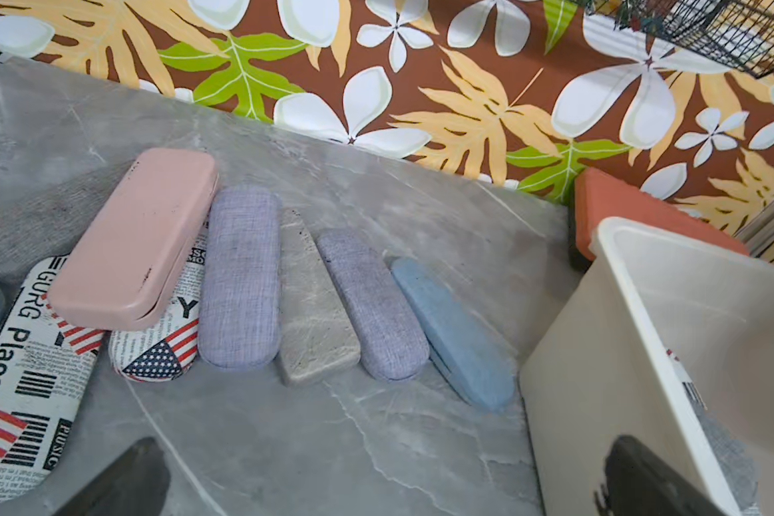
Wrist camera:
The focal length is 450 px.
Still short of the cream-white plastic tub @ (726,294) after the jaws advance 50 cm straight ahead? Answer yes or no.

No.

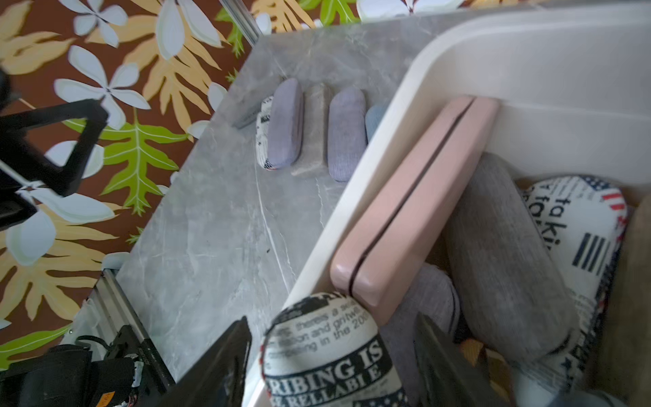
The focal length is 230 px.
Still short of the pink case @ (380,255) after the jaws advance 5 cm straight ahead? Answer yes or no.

No.

